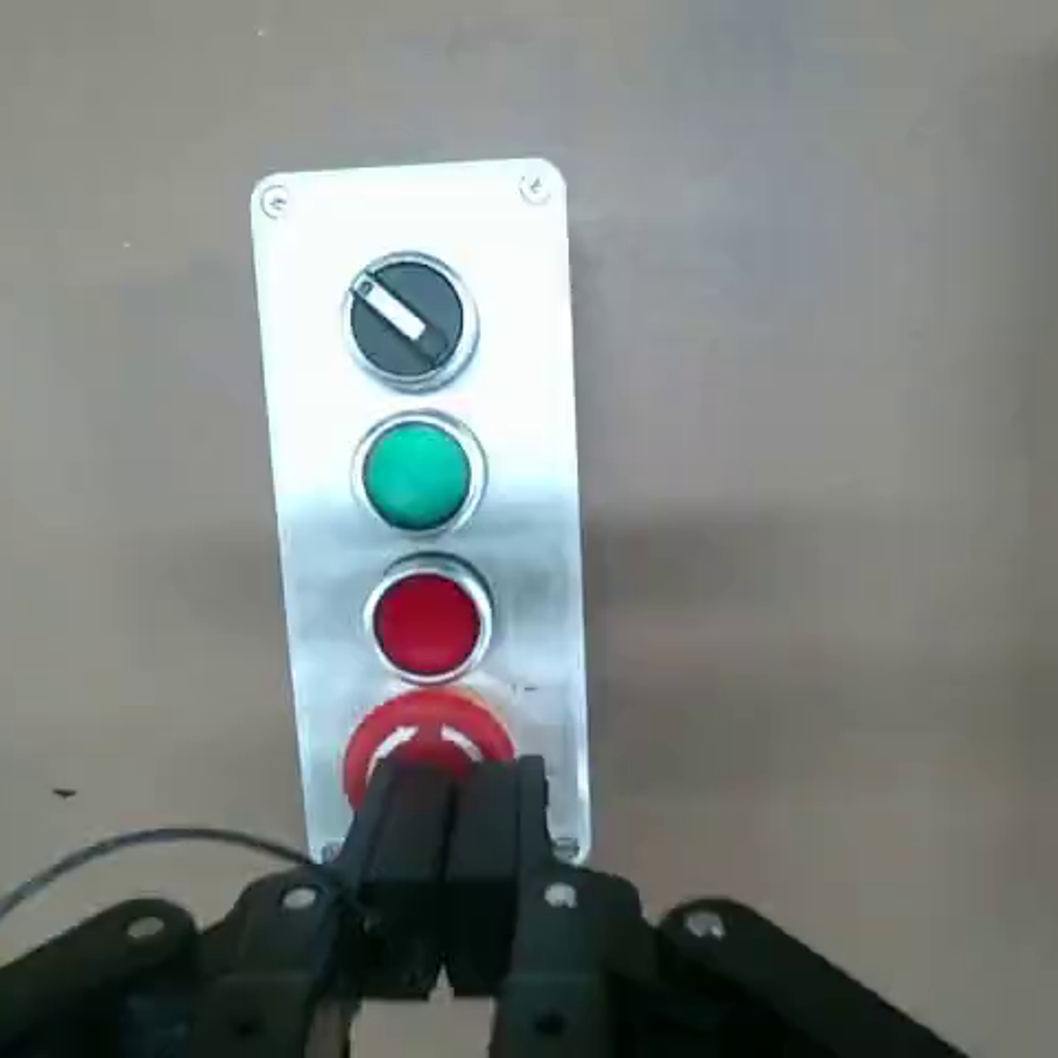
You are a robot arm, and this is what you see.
Prompt: More than 0.46 in wide: is that true of the green button located at x=415, y=463? Yes or no?
Response: yes

Prompt: Could you estimate how far the small red button located at x=426, y=622 is from the camera?
Response: 7.5 in

Prompt: Give your best guess for how wide the small red button located at x=426, y=622 is.
Response: 1.0 in

Prompt: Next, the distance between the green button located at x=415, y=463 and the larger red emergency stop button located at x=446, y=728.
Response: 2.3 in

Prompt: What's the camera's distance to the green button located at x=415, y=463?
Response: 7.4 in

